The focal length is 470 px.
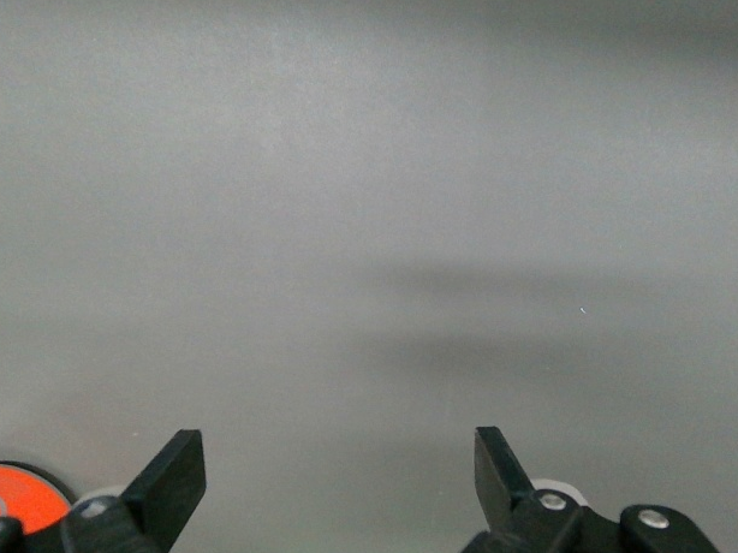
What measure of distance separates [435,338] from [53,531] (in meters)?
0.450

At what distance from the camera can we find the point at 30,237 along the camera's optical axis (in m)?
0.517

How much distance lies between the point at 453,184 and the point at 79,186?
40.2cm

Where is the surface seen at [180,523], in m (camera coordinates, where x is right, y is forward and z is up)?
(-0.054, 0.131, -0.070)

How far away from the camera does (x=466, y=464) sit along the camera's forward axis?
1.861ft

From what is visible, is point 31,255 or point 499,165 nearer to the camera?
point 499,165

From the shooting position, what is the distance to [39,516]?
55.4cm

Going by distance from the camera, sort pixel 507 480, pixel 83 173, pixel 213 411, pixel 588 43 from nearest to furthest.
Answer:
pixel 507 480 → pixel 588 43 → pixel 83 173 → pixel 213 411

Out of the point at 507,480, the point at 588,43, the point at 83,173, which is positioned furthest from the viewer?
the point at 83,173

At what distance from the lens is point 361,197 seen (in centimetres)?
49.7

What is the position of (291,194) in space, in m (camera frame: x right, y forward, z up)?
(-0.083, 0.498, 0.088)

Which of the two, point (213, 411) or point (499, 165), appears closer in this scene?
point (499, 165)

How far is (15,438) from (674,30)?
871 millimetres

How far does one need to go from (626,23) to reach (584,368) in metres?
0.362

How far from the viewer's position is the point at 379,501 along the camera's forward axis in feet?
1.913

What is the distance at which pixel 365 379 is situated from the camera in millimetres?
545

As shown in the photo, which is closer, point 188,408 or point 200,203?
point 200,203

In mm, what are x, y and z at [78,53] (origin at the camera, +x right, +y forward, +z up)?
(-294, 472, 226)

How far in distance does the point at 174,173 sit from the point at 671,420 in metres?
0.635

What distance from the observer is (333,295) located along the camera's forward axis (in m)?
0.523

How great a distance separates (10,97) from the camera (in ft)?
1.585

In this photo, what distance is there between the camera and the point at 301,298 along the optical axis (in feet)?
1.722

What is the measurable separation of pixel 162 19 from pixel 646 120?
0.496 m
